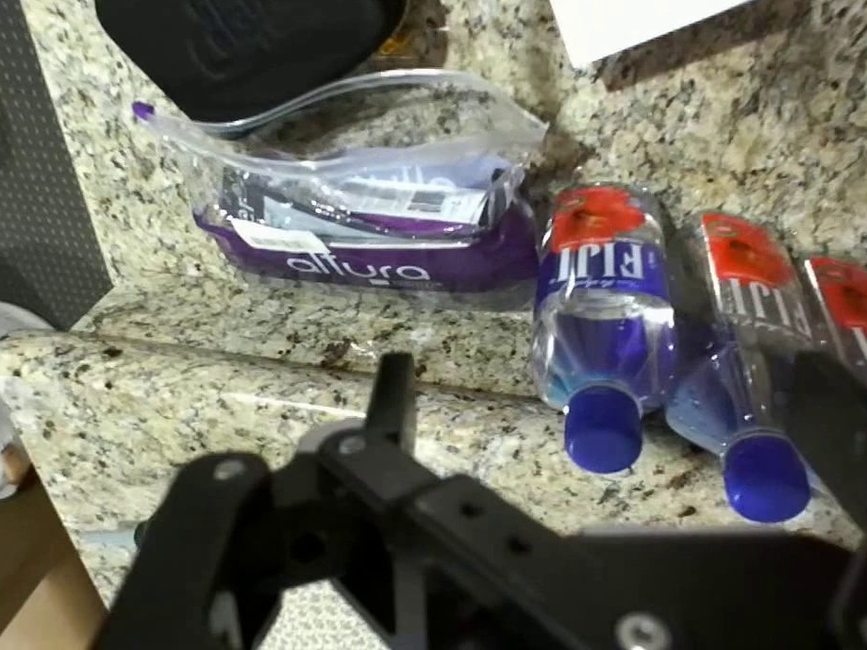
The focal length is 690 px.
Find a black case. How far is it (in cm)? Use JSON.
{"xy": [246, 37], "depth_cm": 32.1}
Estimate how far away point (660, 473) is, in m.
0.364
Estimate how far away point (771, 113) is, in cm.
36.0
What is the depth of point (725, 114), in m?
0.364
